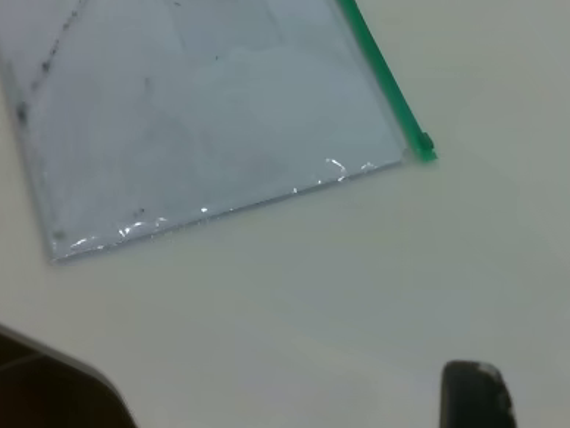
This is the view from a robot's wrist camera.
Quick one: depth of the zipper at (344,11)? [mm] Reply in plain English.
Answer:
Maybe 603 millimeters.
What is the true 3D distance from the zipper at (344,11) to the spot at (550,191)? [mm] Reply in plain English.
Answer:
Straight line: 185 millimeters.
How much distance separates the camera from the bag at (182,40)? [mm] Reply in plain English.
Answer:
Close to 583 millimeters.
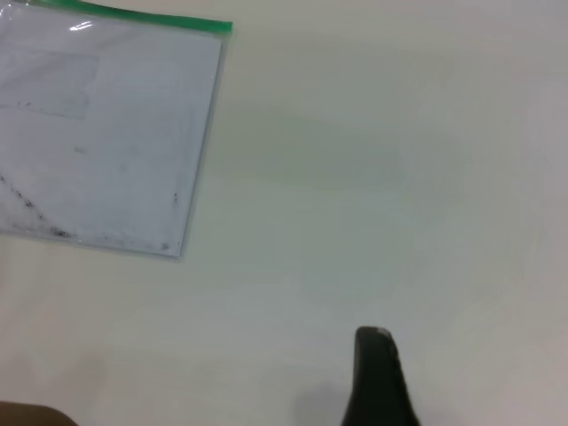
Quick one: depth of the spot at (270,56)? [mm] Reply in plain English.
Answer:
Maybe 522 millimeters.
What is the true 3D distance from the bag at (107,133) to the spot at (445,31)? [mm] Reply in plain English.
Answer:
Straight line: 342 millimeters.
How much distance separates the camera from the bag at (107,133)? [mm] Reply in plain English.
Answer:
Close to 490 millimeters.
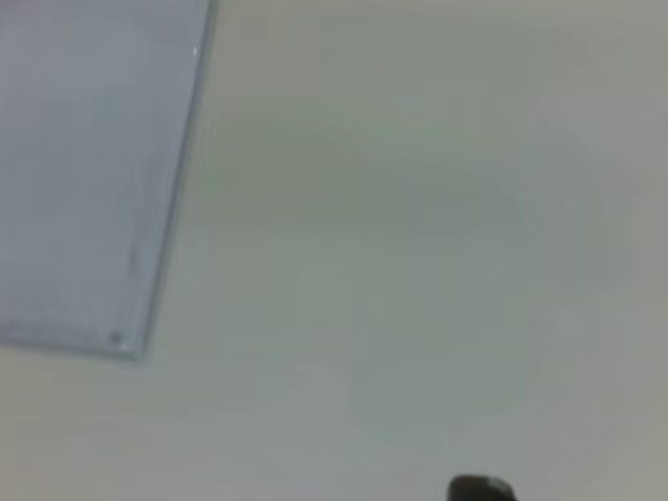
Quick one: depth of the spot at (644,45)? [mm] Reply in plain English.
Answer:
Maybe 553 millimeters.
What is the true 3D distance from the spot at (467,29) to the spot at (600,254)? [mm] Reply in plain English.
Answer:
Straight line: 149 millimeters.
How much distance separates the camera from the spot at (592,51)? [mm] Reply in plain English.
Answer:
Close to 550 millimeters.
